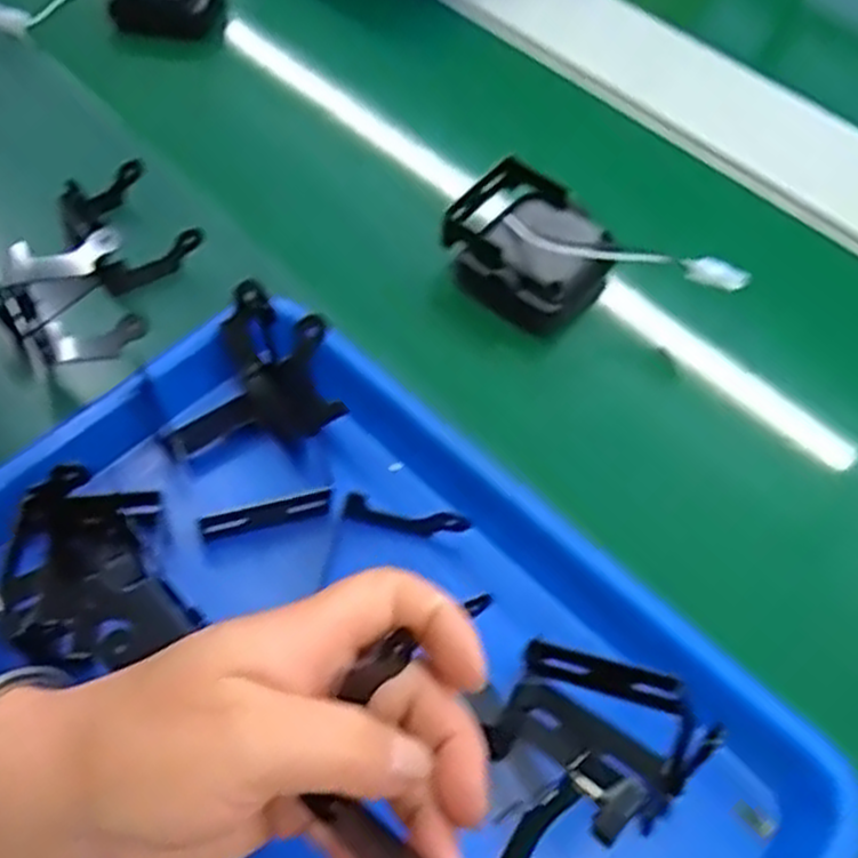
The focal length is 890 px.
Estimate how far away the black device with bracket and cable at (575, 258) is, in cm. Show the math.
Endpoints: (491, 167), (741, 290)
Actual size ≈ 14.9 cm
Size in the image = √((741 − 491)² + (290 − 167)²) = 279 px
Distance from the camera = focal length × actual size ÷ size in the image = 890 × 14.9 ÷ 279 = 47.5 cm
